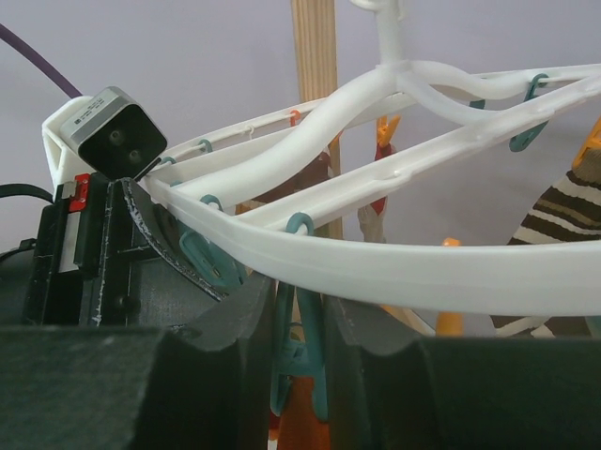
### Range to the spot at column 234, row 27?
~61.0 centimeters

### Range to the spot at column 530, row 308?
~9.0 centimeters

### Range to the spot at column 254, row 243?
~11.7 centimeters

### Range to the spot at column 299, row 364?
~12.3 centimeters

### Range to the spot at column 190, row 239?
~16.3 centimeters

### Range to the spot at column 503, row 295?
~9.1 centimeters

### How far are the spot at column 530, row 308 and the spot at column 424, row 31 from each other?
~50.8 centimeters

